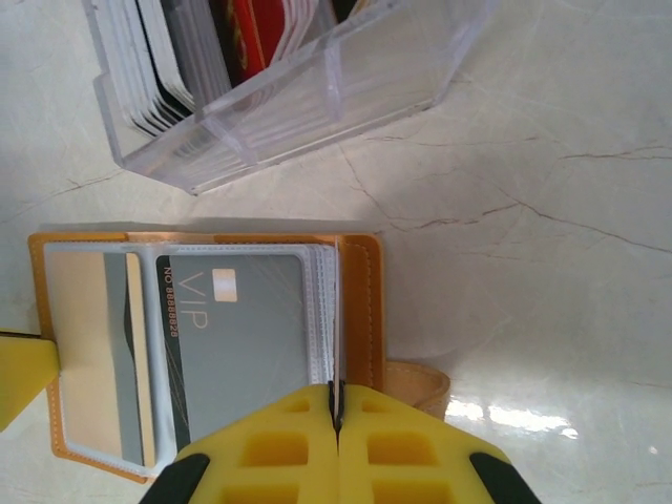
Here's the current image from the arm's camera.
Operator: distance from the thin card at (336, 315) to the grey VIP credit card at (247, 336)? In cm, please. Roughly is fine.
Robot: 3 centimetres
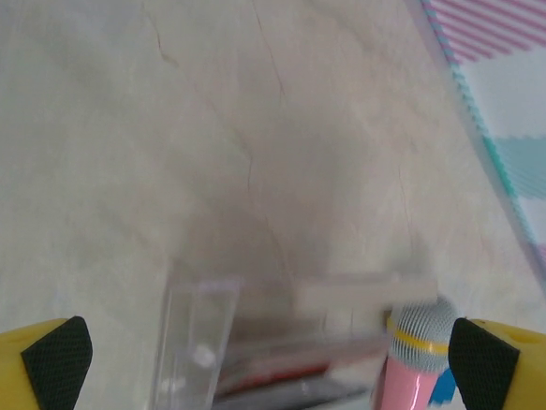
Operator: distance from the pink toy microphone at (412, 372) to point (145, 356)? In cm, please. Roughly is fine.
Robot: 18 centimetres
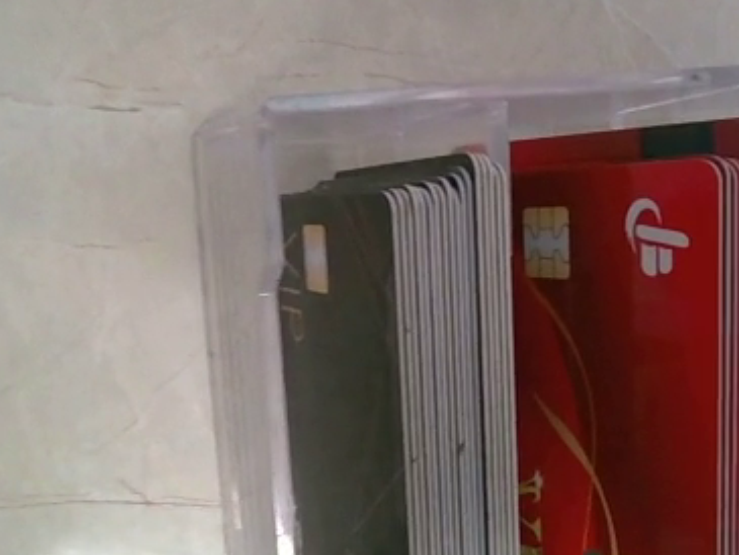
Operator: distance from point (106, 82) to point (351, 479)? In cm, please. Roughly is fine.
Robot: 9 centimetres
